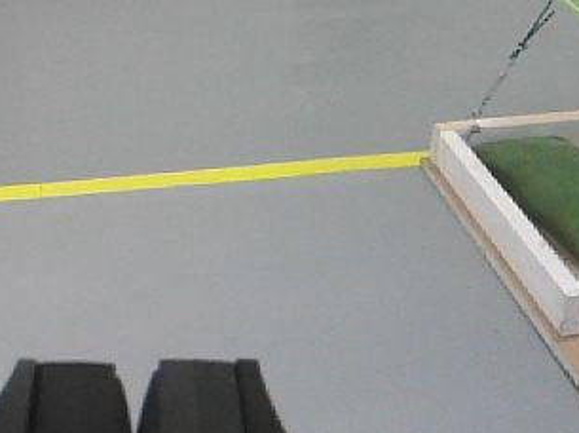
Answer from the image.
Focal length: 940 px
### Tell me if pixel column 190, row 18 is farther away than pixel column 534, row 152. Write 1 for yes and 0 for no.
1

### the depth at pixel column 469, row 338? Reply in plain English.
I'd estimate 4.8 ft.

### Find the distance between pixel column 439, row 287 and the camera. Reply in plain English.
Roughly 5.2 ft from the viewpoint.

### Is pixel column 545, row 392 nearer the camera than pixel column 16, row 424, or is it the reverse? Reply in plain English.
Closer: pixel column 16, row 424

